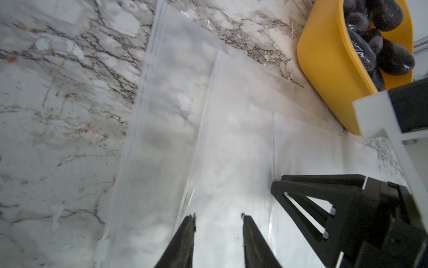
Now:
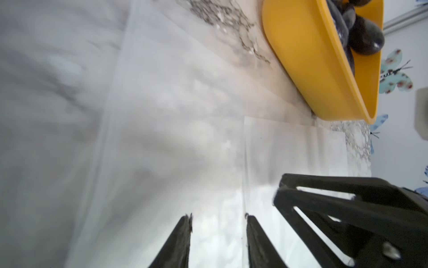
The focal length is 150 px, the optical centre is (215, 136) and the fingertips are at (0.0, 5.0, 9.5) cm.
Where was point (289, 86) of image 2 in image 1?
[321, 106]
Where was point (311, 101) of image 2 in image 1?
[341, 116]
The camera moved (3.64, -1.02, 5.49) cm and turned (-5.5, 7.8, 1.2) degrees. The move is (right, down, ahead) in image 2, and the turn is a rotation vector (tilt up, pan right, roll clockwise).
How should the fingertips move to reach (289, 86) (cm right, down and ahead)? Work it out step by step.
Match in image 1: (321, 106)
Lens distortion: small
Corrected for the turn = (321, 106) rotated by (5.5, -7.8, -1.2) degrees = (294, 92)
Disparity in y = 92 - 86 = 6 px, too small to triangulate
Depth: about 23.0 cm
Right of the camera: about 11.3 cm
Down from the camera: about -7.1 cm
Offset = (right, down, depth) - fingertips = (11.3, -7.1, 23.0) - (0.0, 5.0, 9.5) = (11.3, -12.1, 13.5) cm
Between the fingers? no
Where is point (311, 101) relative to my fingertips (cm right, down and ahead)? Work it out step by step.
Match in image 1: (341, 116)
Lens distortion: small
Corrected for the turn = (341, 116) rotated by (5.5, -7.8, -1.2) degrees = (311, 102)
Disparity in y = 102 - 101 = 1 px, too small to triangulate
Depth: about 23.7 cm
Right of the camera: about 15.2 cm
Down from the camera: about -5.3 cm
Offset = (right, down, depth) - fingertips = (15.2, -5.3, 23.7) - (0.0, 5.0, 9.5) = (15.2, -10.3, 14.2) cm
Between the fingers? no
